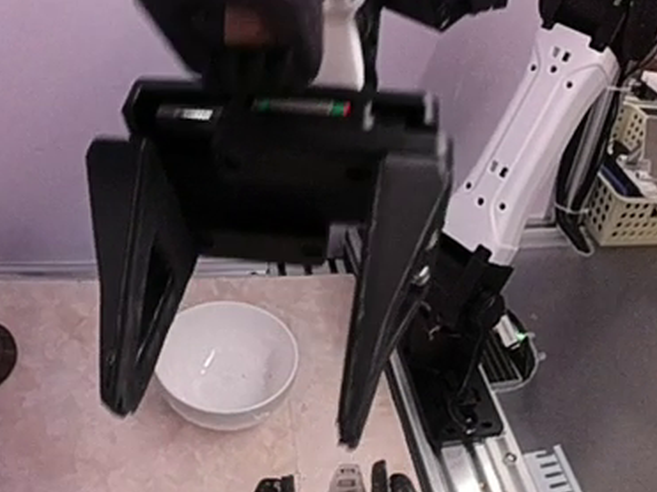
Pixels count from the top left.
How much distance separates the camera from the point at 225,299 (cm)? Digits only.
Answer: 64
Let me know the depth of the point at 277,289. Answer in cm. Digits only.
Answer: 66
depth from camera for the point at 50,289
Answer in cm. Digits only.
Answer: 61
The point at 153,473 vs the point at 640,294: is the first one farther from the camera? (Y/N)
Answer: N
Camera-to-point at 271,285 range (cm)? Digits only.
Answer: 66
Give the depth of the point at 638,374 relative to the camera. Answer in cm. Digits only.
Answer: 60
